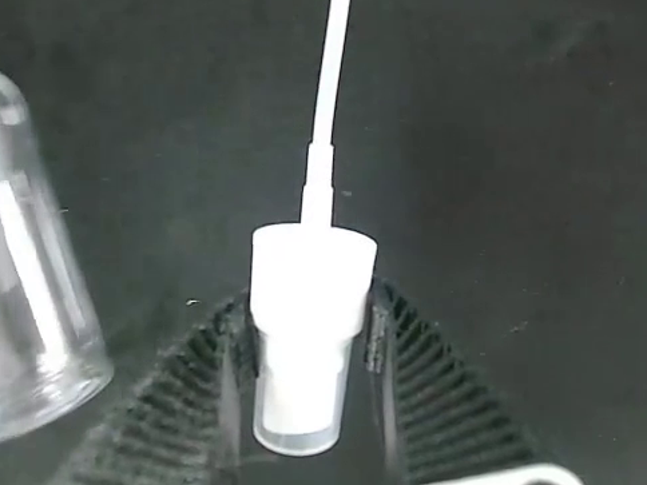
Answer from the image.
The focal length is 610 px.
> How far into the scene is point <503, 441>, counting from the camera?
Its depth is about 9 centimetres.
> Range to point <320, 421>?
Maybe 12 centimetres.
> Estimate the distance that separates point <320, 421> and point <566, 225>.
It's about 14 centimetres.
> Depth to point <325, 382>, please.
Looks like 12 centimetres.
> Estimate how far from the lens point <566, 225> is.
Point <566, 225> sits about 22 centimetres away.
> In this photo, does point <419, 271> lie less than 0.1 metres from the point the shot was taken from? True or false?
False
